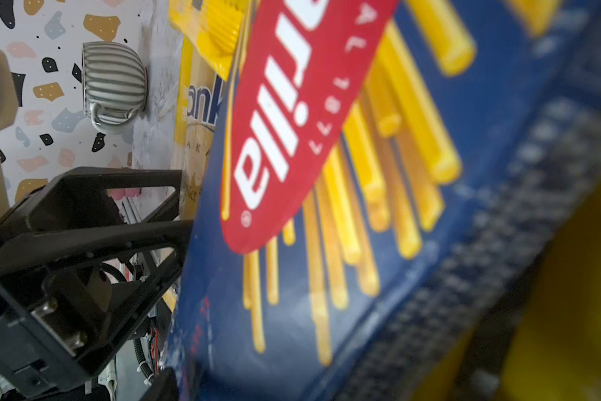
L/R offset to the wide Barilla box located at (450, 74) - 1 in right.
